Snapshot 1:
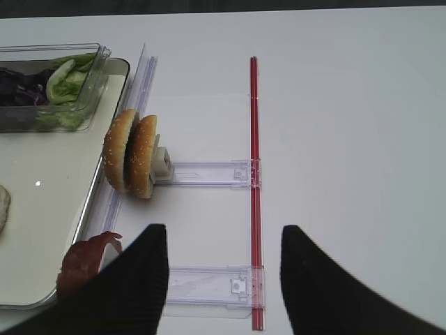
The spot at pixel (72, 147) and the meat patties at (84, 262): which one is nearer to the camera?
meat patties at (84, 262)

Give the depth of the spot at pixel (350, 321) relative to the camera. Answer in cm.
6.5

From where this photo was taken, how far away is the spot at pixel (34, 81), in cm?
51.4

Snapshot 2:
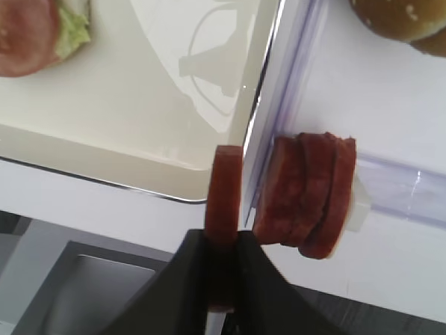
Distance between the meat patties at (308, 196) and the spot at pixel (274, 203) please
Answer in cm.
1.6

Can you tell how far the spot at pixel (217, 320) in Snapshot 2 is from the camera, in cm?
45.7

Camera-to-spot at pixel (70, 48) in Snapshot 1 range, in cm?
51.0

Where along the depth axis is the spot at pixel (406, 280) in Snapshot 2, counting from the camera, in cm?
25.8

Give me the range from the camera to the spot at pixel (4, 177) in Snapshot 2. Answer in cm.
25.3

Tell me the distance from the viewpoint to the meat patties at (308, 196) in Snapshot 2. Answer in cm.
16.9

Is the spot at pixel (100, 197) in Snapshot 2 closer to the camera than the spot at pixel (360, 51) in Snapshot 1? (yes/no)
yes

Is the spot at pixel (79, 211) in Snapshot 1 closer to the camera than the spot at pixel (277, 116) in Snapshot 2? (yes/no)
no

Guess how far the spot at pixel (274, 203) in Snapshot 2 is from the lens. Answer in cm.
17.4

